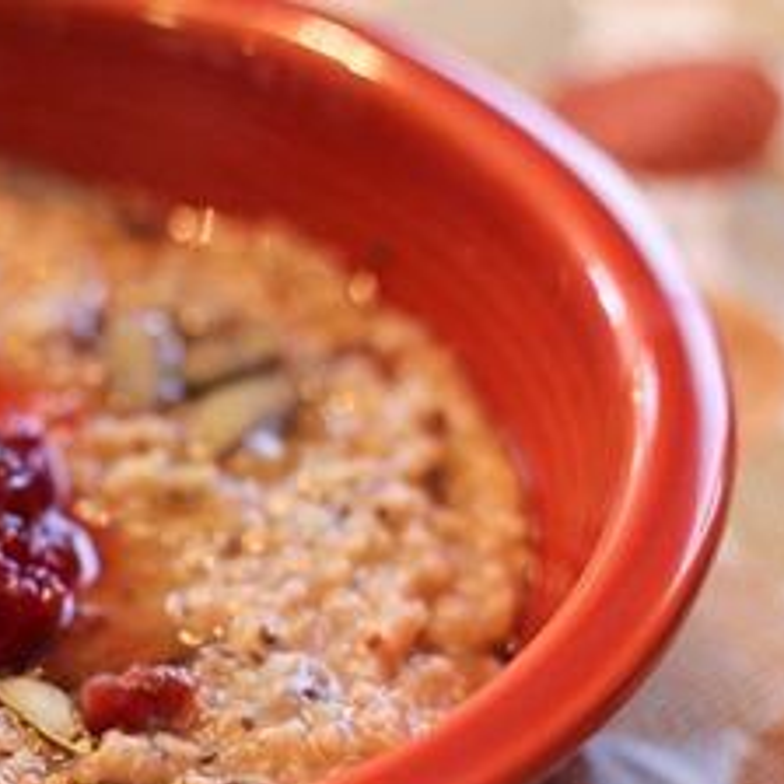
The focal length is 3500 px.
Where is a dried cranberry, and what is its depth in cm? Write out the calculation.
Pixel: (141, 701)
Edges: (82, 705), (194, 694)
Apparent size = √((194 - 82)² + (705 - 694)²) = 113 px
Actual size ≈ 1.1 cm
Distance from the camera = focal length · actual size / apparent size = 3500 · 1.1 / 113 = 34.1 cm
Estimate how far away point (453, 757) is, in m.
0.298
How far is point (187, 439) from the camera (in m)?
0.371
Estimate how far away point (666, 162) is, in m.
0.431
